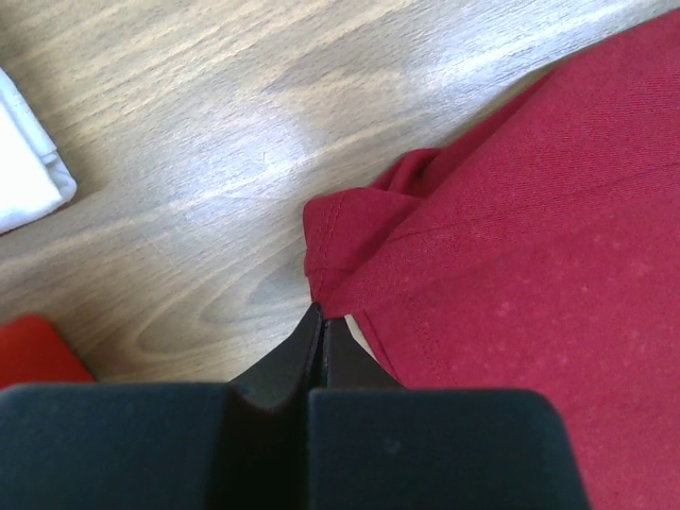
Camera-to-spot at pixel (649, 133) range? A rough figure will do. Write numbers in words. Six inches.
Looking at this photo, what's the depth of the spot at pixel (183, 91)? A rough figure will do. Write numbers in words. Six inches.
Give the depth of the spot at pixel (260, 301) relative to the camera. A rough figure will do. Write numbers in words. Seven inches.
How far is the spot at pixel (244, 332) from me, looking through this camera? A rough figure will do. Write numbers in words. Seven inches.
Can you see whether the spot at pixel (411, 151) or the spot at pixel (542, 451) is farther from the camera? The spot at pixel (411, 151).
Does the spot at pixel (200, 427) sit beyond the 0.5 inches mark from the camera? Yes.
